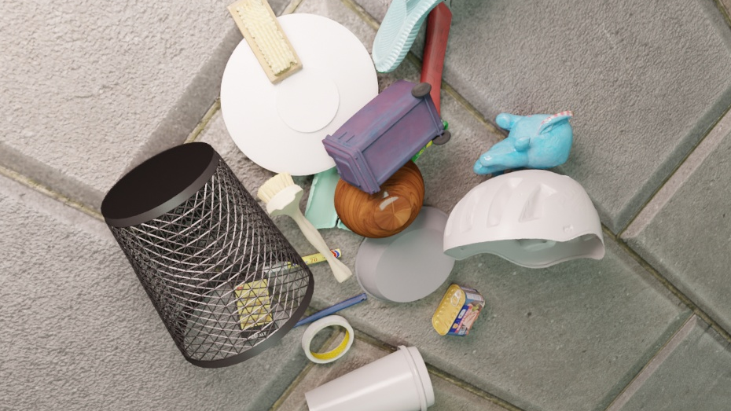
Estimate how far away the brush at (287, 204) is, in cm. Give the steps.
Opposite edges: (276, 174), (340, 282)
Physical span across the line of sight ≈ 19.1 cm
Span in the image = √((340 − 276)² + (282 − 174)²) = 126 px
Focal length ≈ 720 px
Distance from the camera = focal length × physical span ÷ span in the image = 720 × 19.1 ÷ 126 = 109.1 cm
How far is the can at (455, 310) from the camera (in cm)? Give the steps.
Opposite edges: (470, 288), (443, 335)
Physical span across the line of sight ≈ 10.5 cm
Span in the image = √((470 − 443)² + (335 − 288)²) = 54 px
Distance from the camera = focal length × physical span ÷ span in the image = 720 × 10.5 ÷ 54 = 140.0 cm
